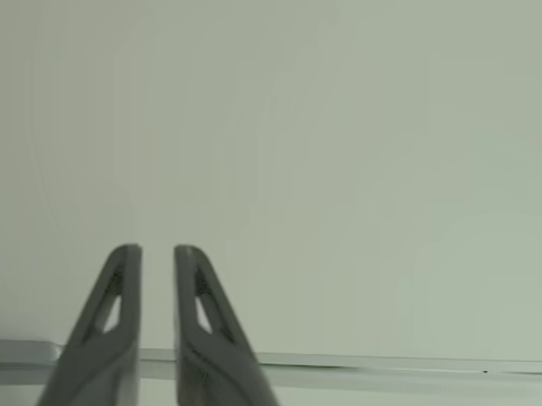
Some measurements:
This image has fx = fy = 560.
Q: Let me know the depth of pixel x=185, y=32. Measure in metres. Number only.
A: 0.608
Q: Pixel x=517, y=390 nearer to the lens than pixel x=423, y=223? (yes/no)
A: No.
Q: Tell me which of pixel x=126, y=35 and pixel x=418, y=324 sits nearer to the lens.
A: pixel x=126, y=35
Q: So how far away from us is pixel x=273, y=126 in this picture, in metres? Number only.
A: 0.678
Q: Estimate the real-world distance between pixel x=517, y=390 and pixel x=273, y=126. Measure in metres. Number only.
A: 0.610
